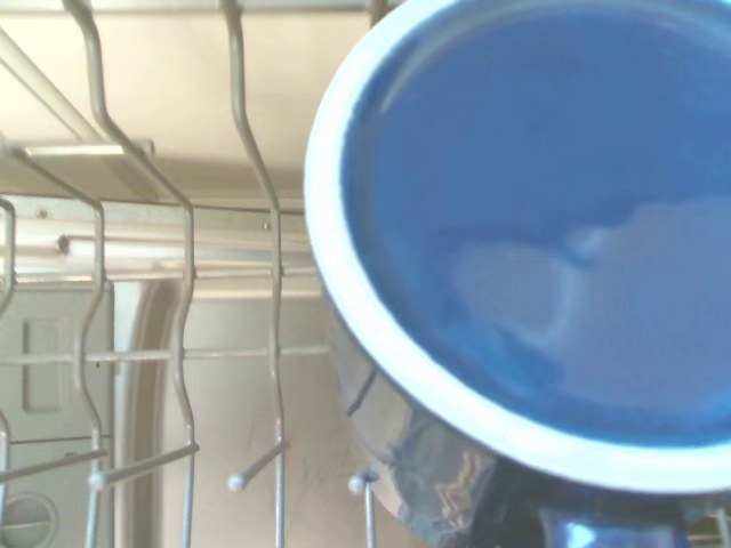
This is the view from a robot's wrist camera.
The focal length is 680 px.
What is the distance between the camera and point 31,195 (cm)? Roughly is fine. Approximately 49 cm
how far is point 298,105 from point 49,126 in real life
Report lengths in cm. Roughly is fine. Approximately 17 cm
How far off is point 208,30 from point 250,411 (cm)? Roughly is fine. Approximately 28 cm
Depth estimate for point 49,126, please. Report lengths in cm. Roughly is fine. Approximately 48 cm
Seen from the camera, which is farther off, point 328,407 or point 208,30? Point 328,407
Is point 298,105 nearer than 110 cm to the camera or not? Yes
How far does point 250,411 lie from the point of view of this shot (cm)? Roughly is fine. Approximately 53 cm
